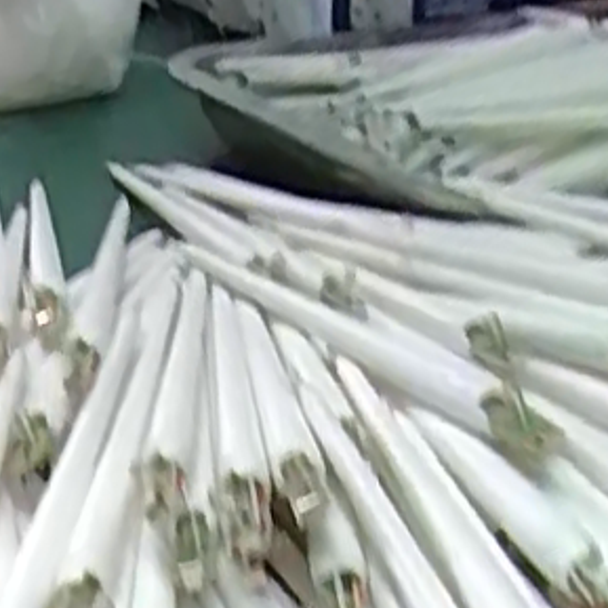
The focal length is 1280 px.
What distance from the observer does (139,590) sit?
261mm

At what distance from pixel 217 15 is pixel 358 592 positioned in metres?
0.622

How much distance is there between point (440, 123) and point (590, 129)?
0.192ft

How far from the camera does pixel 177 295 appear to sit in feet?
1.376

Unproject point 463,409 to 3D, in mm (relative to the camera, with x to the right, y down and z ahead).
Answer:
(37, 25, 298)

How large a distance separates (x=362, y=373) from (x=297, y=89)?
272mm

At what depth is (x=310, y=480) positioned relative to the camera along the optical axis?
27.7cm

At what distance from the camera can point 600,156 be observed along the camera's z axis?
513 millimetres

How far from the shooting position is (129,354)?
36.2 centimetres

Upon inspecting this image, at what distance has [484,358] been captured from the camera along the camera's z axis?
328 mm

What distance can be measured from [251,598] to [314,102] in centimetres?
33.5

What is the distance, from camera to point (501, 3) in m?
0.768

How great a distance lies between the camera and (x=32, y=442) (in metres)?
0.318

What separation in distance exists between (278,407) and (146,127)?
1.388 ft

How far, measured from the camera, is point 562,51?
0.566 m

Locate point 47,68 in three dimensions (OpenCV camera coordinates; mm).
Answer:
(-134, -123, 674)

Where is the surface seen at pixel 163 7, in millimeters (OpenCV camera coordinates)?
(-96, -201, 882)
